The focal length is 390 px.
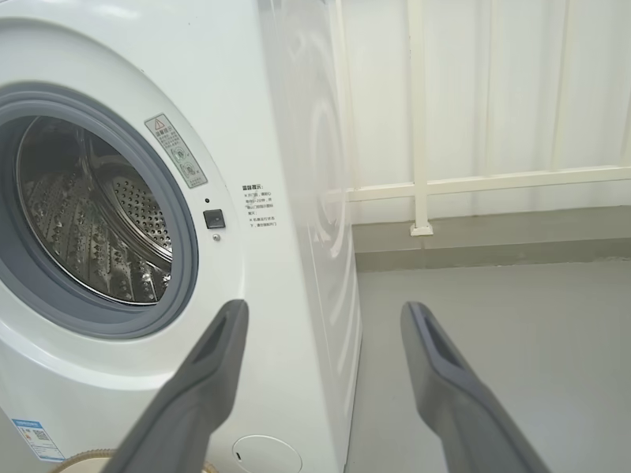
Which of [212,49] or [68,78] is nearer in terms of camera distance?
[212,49]

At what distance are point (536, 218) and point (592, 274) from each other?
317 mm

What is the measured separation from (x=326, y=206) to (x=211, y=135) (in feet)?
0.769

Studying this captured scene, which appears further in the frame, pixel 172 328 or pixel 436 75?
pixel 436 75

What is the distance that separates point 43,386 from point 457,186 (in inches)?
47.90

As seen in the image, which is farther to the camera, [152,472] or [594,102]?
[594,102]

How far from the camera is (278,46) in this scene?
1.282 ft

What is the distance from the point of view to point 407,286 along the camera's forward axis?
1.183m

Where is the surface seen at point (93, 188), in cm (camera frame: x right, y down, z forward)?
(-48.1, -10.3, 84.9)

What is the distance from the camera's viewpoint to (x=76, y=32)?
15.25 inches

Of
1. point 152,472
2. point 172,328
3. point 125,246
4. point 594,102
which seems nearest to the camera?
point 152,472

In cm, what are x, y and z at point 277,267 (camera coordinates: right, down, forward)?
(-4.3, 3.5, 43.7)

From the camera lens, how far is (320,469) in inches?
22.02

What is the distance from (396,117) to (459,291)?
0.602 metres

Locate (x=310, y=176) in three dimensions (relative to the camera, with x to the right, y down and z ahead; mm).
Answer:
(-7, -74, 497)

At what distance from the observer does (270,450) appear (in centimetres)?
55.9

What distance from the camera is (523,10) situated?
3.773 ft

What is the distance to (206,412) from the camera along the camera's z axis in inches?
3.05

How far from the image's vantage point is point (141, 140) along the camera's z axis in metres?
0.436

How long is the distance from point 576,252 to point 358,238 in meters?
0.672

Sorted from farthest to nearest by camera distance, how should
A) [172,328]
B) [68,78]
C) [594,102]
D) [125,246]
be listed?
[594,102]
[125,246]
[172,328]
[68,78]

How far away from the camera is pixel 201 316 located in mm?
508

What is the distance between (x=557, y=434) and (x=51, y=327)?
2.749 feet
